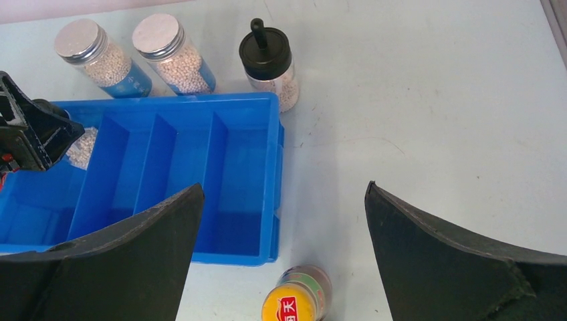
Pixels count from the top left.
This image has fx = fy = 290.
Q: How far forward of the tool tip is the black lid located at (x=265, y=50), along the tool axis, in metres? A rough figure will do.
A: around 0.23 metres
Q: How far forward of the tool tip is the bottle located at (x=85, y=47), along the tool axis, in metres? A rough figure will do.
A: around 0.23 metres
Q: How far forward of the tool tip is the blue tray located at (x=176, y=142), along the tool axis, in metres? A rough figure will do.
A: around 0.21 metres
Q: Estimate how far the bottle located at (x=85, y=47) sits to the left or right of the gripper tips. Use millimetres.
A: left: 228 millimetres
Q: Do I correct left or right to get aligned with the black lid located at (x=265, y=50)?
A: left
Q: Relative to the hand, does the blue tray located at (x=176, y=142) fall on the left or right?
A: left
